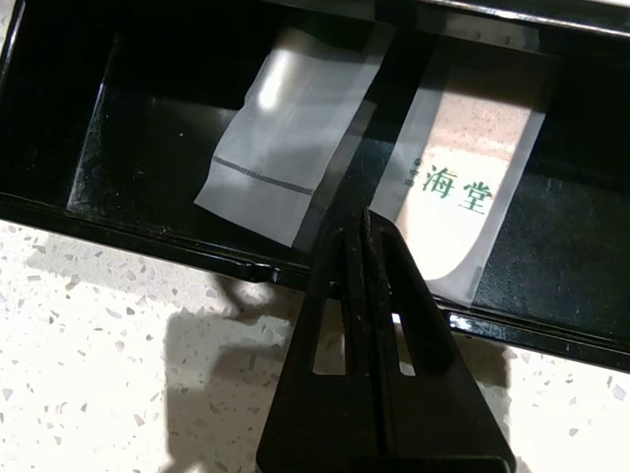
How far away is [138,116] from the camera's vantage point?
0.555 ft

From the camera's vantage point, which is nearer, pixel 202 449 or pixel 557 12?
pixel 557 12

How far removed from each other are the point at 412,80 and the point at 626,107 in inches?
2.51

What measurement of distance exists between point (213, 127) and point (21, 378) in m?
0.113

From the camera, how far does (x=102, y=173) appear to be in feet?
0.553

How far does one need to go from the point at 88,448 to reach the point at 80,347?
0.115 ft

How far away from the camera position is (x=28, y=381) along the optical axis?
16.8cm

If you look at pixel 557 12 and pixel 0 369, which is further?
pixel 0 369

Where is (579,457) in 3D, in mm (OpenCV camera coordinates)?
(85, 71, 148)

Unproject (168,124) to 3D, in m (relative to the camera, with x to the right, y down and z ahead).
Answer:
(-0.051, -0.039, 0.168)

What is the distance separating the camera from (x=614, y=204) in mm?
147

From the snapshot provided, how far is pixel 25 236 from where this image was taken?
0.174m

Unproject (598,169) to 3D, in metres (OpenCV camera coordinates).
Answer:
(0.089, -0.021, 0.148)

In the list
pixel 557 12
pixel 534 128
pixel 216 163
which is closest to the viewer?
pixel 557 12

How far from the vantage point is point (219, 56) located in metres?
0.168

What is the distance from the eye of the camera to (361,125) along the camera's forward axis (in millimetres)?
157

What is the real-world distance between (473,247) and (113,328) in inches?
4.92

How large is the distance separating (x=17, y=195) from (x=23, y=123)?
0.022 metres

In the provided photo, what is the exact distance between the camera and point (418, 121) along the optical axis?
0.146 m

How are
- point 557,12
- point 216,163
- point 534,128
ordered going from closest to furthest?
point 557,12
point 534,128
point 216,163

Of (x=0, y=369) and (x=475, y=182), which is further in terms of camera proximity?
(x=0, y=369)

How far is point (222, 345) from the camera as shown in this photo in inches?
6.41
